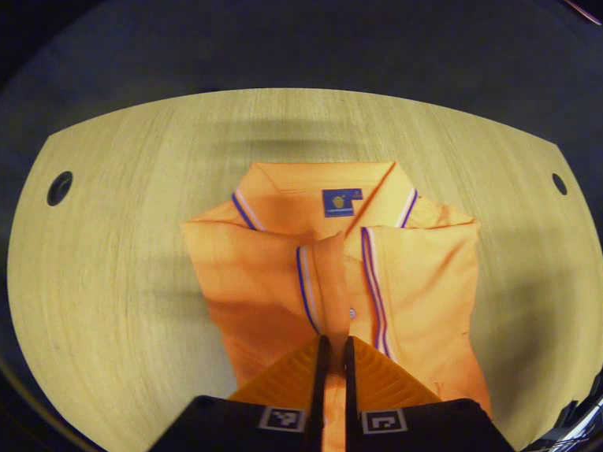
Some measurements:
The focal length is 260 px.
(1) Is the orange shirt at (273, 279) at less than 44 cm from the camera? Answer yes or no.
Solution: yes
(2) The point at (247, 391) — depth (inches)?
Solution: 3.3 in
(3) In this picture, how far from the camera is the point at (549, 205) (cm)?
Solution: 27.2 cm
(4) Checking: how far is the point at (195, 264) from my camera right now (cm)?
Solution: 21.2 cm
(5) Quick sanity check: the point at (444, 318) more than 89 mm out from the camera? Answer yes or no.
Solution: yes
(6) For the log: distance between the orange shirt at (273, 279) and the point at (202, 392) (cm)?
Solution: 14.2 cm
